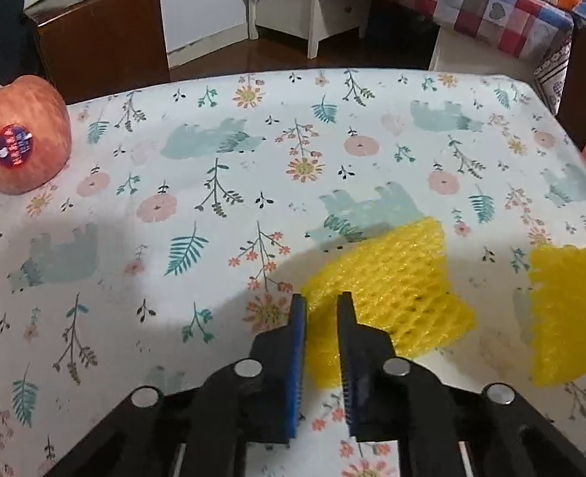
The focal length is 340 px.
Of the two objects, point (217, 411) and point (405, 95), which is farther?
point (405, 95)

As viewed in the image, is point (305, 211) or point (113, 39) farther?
point (113, 39)

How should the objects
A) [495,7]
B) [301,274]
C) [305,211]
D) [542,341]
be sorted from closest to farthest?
1. [542,341]
2. [301,274]
3. [305,211]
4. [495,7]

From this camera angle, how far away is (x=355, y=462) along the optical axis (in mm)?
108

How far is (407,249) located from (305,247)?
0.050m

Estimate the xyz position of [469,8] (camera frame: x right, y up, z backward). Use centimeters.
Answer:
(51.2, 68.1, -72.8)

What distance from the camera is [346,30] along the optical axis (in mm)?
1357

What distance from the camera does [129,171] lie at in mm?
193

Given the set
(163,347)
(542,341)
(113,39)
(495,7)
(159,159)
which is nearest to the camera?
(542,341)

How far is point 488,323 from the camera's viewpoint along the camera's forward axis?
0.465 feet

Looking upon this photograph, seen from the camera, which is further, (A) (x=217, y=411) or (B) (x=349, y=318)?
(B) (x=349, y=318)

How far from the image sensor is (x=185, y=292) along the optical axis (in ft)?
0.491

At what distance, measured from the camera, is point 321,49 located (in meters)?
1.347

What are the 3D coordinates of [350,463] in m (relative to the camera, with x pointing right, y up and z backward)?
(0.020, -0.087, -0.108)

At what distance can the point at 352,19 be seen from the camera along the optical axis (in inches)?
51.89

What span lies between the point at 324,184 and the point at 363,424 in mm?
144

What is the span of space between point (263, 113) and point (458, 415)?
217 mm

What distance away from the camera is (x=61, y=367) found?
4.82 inches

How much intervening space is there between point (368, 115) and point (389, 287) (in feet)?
0.484

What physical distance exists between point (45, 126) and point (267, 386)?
0.643 feet

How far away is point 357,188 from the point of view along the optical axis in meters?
0.190

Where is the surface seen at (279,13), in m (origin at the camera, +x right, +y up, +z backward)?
(-0.081, 0.973, -1.237)

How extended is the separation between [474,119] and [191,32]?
1.366 meters
